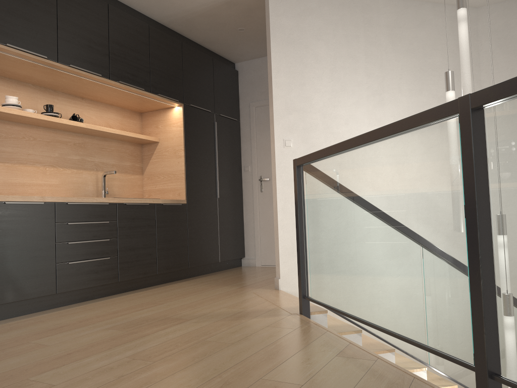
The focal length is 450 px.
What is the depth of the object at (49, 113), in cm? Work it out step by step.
Endpoints: (40, 113), (61, 114)
Actual size ~ 17.8 cm
Apparent size = sqrt((61 - 40)**2 + (114 - 113)**2) = 21 px
Depth = focal length * actual size / apparent size = 450 * 17.8 / 21 = 381.4 cm
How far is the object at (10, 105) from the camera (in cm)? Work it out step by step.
Endpoints: (1, 104), (21, 106)
Actual size ~ 15.9 cm
Apparent size = sqrt((21 - 1)**2 + (106 - 104)**2) = 20 px
Depth = focal length * actual size / apparent size = 450 * 15.9 / 20 = 357.8 cm
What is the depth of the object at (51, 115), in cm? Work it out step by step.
Endpoints: (41, 112), (61, 116)
Actual size ~ 17.6 cm
Apparent size = sqrt((61 - 41)**2 + (116 - 112)**2) = 20 px
Depth = focal length * actual size / apparent size = 450 * 17.6 / 20 = 396.0 cm
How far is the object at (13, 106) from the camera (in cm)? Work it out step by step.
Endpoints: (1, 105), (21, 107)
Actual size ~ 16.0 cm
Apparent size = sqrt((21 - 1)**2 + (107 - 105)**2) = 20 px
Depth = focal length * actual size / apparent size = 450 * 16.0 / 20 = 360.0 cm
